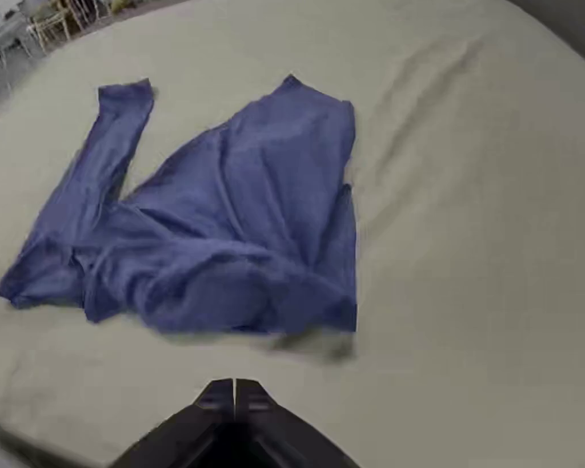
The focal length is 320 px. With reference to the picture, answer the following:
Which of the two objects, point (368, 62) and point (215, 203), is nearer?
point (215, 203)

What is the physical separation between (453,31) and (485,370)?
2.497 ft

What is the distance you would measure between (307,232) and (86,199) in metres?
0.32

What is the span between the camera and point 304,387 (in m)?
0.25

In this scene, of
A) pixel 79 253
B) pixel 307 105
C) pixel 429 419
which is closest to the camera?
pixel 429 419

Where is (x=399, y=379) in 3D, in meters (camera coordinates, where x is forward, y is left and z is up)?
(0.249, -0.094, -0.120)

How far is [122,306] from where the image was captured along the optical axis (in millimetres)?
304

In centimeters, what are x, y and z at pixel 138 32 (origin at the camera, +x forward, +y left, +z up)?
(93.1, 52.0, 74.1)

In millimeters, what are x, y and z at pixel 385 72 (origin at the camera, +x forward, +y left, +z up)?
(525, -175, 284)

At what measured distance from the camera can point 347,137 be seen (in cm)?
41.6

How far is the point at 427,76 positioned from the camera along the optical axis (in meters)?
0.51

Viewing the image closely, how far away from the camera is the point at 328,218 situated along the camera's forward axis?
13.41 inches

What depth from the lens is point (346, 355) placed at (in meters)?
0.27

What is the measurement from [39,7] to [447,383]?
5.33m

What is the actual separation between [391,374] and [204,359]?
0.538 feet

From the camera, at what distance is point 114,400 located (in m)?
0.25

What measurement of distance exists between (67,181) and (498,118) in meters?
0.70

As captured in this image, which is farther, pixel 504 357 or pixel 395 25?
pixel 395 25

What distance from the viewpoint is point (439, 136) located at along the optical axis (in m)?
0.42

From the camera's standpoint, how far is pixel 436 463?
20.6 centimetres

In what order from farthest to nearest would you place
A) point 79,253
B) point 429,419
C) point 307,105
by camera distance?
point 307,105 > point 79,253 > point 429,419

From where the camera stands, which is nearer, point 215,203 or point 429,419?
point 429,419

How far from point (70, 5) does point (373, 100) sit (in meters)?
5.13
